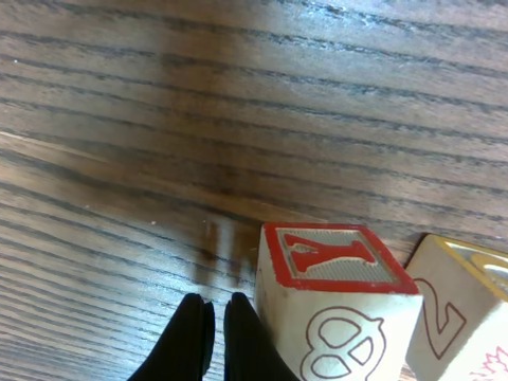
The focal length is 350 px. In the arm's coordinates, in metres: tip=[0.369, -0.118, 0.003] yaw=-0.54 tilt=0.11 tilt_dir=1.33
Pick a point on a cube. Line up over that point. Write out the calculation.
Cube: pixel (338, 296)
Where the gripper would land: (204, 288)
Error right in the picture ≈ 0.027 m
Error up in the picture ≈ 0.022 m (measured in the arm's xy plane; from this camera angle, the point appears below the landing spot)
Picture right, in the arm's axes = (cos(yaw), sin(yaw)) = (cos(-0.54), sin(-0.54)) = (0.858, -0.514)
Picture up, in the arm's axes = (-sin(yaw), cos(yaw)) = (0.514, 0.858)
Move = error right × picture right + error up × picture up = 0.027 × (0.858, -0.514) + 0.022 × (0.514, 0.858) = (0.034, 0.005) m
Target = tip + move = (0.369, -0.118) + (0.034, 0.005) = (0.403, -0.113) m
Distance to move = √(0.034² + 0.005²) = 0.034 m
Already lined up (within 0.02 m)? 0.034 ≥ 0.02, so no
